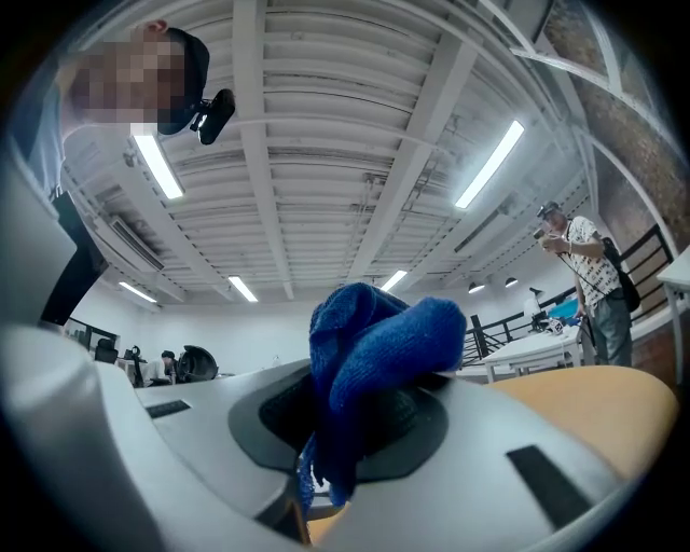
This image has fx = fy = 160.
| pixel (x=430, y=229) distance to camera | 2.8 meters |
| depth to pixel (x=411, y=263) | 3.9 meters |
| farthest of pixel (x=345, y=137) and the blue cloth located at (x=372, y=357) | pixel (x=345, y=137) |
| pixel (x=430, y=229)–the blue cloth located at (x=372, y=357) distance | 3.3 meters |
| distance camera to pixel (x=432, y=237) | 3.1 meters |
| pixel (x=274, y=242) observed depth | 2.3 meters |
